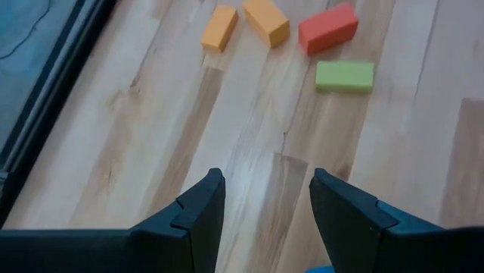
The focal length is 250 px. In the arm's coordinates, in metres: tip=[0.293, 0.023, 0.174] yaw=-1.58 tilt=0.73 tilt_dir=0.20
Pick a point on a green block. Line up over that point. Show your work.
Green block: pixel (344, 76)
Where the gripper would land: (283, 211)
Error right in the picture ≈ 0.077 m
Error up in the picture ≈ 0.142 m
Picture right, in the arm's axes = (cos(yaw), sin(yaw)) = (cos(-1.58), sin(-1.58)) = (-0.009, -1.000)
Picture up, in the arm's axes = (-sin(yaw), cos(yaw)) = (1.000, -0.009)
Move = error right × picture right + error up × picture up = 0.077 × (-0.009, -1.000) + 0.142 × (1.000, -0.009) = (0.141, -0.078) m
New position = tip + move = (0.293, 0.023) + (0.141, -0.078) = (0.434, -0.055) m
Distance to move = √(0.141² + (-0.078)²) = 0.161 m
Already lined up (within 0.02 m)? 0.161 ≥ 0.02, so no
